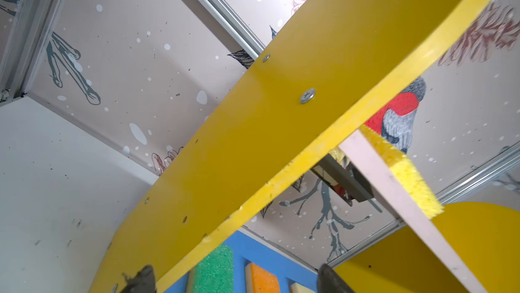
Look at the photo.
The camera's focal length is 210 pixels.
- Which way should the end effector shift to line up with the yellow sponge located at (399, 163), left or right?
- Confirmed: right.
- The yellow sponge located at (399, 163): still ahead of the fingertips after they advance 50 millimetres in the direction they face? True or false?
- true
